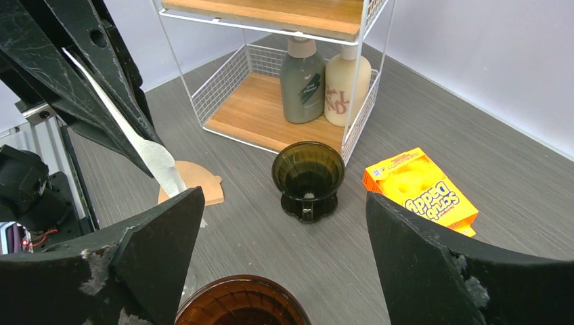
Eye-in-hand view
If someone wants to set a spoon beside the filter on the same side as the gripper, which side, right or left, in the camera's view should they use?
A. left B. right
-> B.
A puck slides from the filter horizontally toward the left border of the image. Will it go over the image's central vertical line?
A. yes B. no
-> B.
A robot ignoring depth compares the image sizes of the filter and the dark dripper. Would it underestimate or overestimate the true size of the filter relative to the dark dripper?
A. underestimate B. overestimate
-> B.
